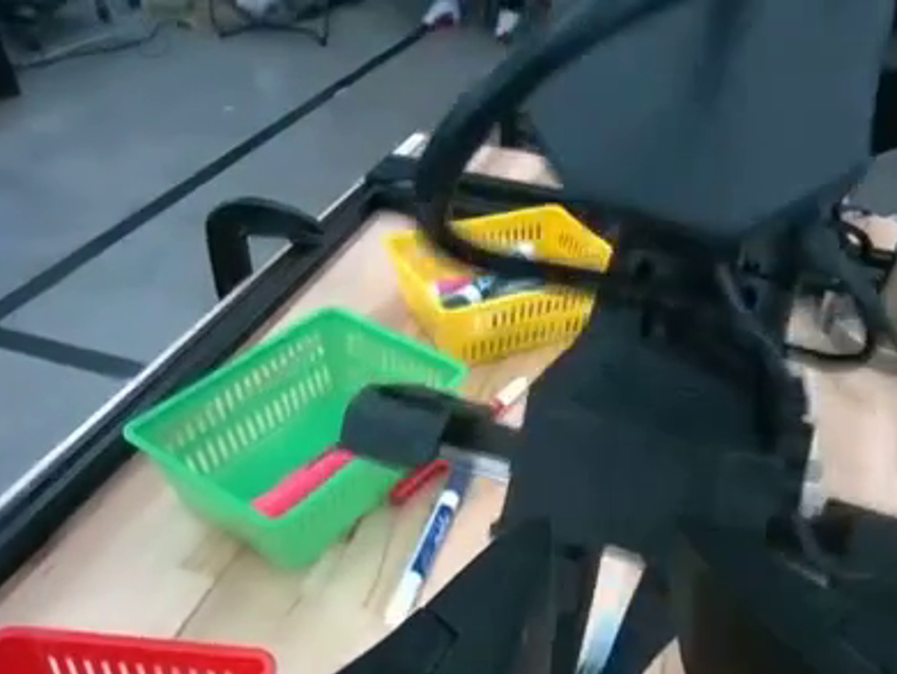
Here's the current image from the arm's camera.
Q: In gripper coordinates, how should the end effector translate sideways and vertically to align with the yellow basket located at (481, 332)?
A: 2.3in left / 2.4in down
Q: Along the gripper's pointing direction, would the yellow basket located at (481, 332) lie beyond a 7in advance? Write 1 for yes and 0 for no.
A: 1
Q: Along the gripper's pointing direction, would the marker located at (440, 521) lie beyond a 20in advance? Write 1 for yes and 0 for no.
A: 0
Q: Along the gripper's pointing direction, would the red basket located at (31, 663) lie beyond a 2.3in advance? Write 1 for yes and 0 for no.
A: 1
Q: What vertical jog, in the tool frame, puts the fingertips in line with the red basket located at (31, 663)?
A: 5.3in down
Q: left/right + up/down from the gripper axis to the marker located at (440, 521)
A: 2.8in left / 5.4in down
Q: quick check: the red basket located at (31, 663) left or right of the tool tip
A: left
